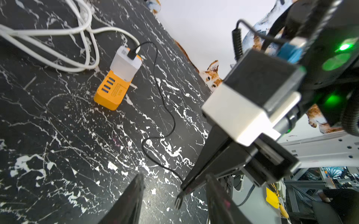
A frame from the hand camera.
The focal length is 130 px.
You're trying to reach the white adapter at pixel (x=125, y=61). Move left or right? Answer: left
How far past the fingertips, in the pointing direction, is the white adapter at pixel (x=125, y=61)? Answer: approx. 20.4 centimetres
